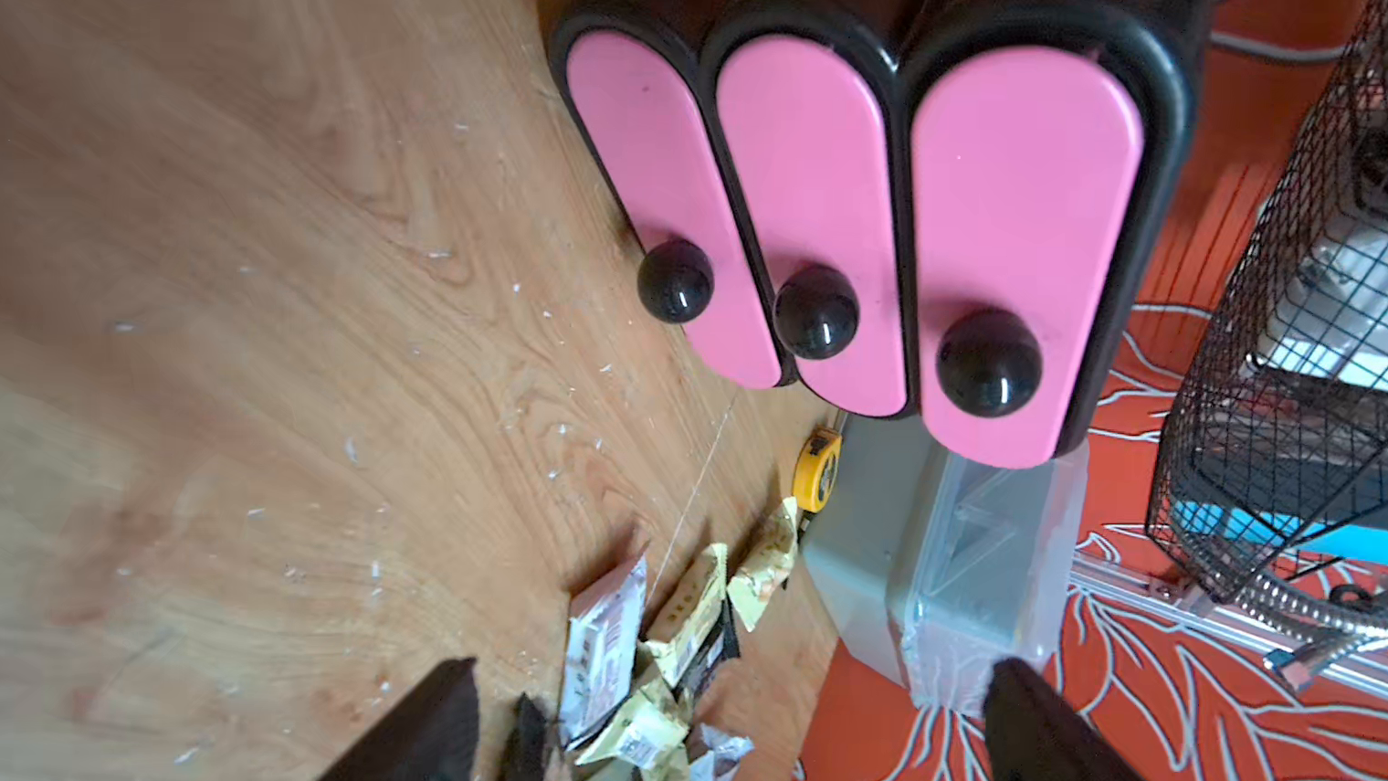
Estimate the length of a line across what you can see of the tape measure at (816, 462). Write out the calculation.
Actual size: about 7.0 cm
Endpoints: (808, 512), (823, 427)
Apparent size = sqrt((823 - 808)^2 + (512 - 427)^2) = 86 px
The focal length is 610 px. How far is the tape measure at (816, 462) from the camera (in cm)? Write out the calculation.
Distance from the camera = focal length * actual size / apparent size = 610 * 7.0 / 86 = 49.7 cm
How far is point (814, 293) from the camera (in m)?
0.21
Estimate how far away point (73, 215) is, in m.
0.12
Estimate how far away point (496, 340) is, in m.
0.21
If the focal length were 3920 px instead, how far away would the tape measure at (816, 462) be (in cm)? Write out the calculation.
Distance from the camera = focal length * actual size / apparent size = 3920 * 7.0 / 86 = 319.1 cm
